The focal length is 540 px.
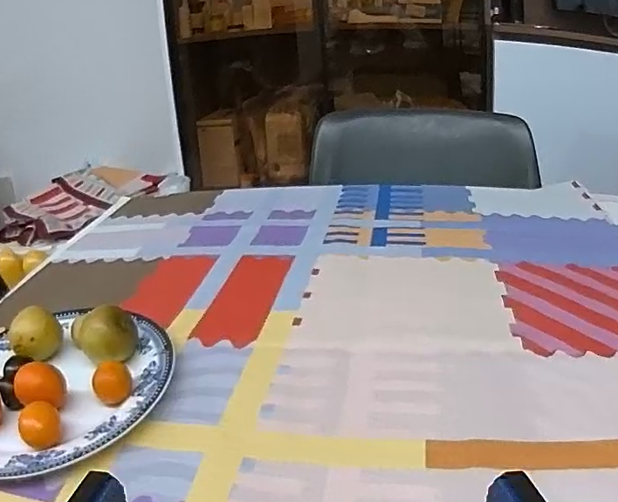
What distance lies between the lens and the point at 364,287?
51.7 cm

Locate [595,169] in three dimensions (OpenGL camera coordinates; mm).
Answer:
(722, 227, -1223)

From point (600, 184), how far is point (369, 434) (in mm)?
1185

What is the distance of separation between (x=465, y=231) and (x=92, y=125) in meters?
1.586

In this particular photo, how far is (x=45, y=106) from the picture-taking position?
5.891ft

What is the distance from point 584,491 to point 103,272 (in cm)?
53.6

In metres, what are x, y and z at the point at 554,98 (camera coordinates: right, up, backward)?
(0.588, 0.386, -1.177)

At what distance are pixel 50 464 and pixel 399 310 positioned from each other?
0.315 metres

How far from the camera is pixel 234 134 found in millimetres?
1540

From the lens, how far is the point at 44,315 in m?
0.420

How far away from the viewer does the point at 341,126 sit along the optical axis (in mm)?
866

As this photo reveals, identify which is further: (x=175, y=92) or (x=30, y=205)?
(x=30, y=205)

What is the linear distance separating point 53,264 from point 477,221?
1.774 feet

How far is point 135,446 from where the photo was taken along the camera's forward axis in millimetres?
331

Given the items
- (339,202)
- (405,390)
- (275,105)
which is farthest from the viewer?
(275,105)

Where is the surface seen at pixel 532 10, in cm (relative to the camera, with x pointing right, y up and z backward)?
(67.8, 76.4, -145.2)

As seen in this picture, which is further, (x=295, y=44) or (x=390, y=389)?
(x=295, y=44)

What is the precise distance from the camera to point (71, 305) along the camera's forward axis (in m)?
0.528

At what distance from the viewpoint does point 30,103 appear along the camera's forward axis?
179.7cm

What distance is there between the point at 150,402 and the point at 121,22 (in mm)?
1657

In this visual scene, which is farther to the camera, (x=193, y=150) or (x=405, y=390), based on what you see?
(x=193, y=150)

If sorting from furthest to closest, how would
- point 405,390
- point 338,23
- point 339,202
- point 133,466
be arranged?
point 338,23
point 339,202
point 405,390
point 133,466

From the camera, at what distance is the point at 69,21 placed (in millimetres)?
1658
